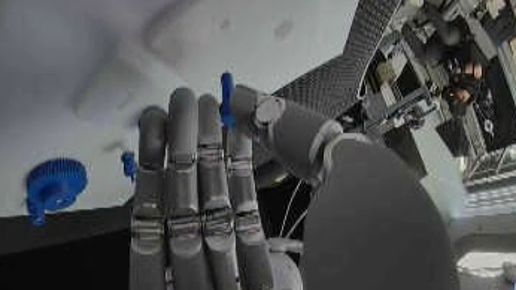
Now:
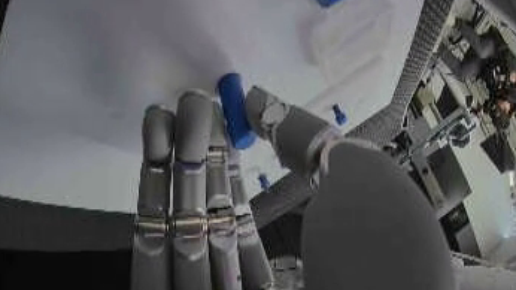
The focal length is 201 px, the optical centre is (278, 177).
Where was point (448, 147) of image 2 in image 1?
[405, 127]
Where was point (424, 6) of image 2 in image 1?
out of view
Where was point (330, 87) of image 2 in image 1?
out of view
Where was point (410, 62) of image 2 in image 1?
out of view
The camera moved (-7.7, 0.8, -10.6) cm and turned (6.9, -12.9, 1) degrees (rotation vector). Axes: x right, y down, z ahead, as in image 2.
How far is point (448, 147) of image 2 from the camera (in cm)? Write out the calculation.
Same point in image 1: (405, 127)
Lens distortion: too large to triangulate
Depth by eye ≈ 109.6 cm
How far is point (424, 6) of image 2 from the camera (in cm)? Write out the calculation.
Same point in image 1: out of view, so can't triangulate
Depth by eye ≈ 15.7 cm
